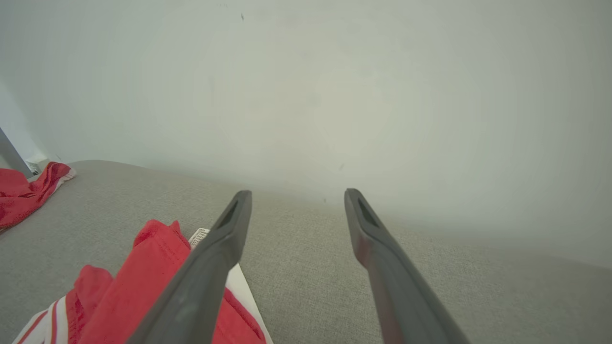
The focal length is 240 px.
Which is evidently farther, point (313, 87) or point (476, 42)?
point (313, 87)

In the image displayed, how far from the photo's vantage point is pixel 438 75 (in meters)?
0.326

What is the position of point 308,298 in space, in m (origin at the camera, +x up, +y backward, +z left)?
(-0.102, -0.218, -0.002)

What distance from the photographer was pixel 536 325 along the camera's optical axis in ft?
0.643

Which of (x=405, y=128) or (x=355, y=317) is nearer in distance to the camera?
(x=355, y=317)

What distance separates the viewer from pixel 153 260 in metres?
0.230

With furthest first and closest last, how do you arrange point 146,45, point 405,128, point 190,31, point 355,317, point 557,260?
1. point 146,45
2. point 190,31
3. point 405,128
4. point 557,260
5. point 355,317

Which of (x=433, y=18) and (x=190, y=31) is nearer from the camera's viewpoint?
(x=433, y=18)

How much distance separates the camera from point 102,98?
574mm

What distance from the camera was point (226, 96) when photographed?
454mm

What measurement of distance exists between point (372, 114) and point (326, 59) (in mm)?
113

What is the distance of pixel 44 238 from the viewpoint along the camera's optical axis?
0.915ft

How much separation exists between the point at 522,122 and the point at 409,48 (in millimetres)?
190

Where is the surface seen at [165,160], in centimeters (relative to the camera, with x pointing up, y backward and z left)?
(7.9, -60.7, 37.0)

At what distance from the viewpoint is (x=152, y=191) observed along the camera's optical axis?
1.218ft

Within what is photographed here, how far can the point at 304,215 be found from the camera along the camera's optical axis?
1.083ft

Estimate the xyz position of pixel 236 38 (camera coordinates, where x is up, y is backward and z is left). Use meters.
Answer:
(0.258, -0.393, 0.118)

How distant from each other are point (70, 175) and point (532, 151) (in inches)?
30.40

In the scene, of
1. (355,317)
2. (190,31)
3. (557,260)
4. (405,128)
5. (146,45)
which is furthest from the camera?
(146,45)

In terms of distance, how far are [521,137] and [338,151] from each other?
0.273 m

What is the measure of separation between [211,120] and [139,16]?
23.0cm

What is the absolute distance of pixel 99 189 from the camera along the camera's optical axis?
1.234ft

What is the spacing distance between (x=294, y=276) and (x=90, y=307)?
7.08 inches
